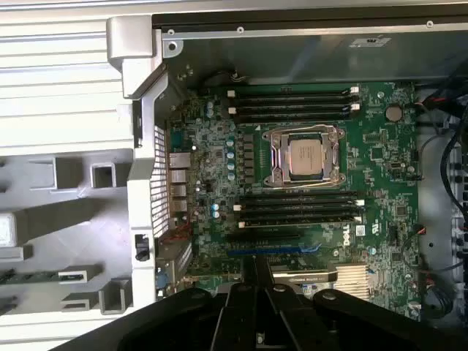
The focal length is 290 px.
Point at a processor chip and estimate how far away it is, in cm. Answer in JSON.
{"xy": [304, 150], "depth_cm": 34.9}
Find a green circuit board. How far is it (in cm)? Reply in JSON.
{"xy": [377, 146], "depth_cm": 35.5}
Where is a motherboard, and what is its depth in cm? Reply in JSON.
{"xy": [297, 175], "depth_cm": 35.2}
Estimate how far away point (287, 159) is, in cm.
35.0
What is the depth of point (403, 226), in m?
0.355
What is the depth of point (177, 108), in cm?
33.4
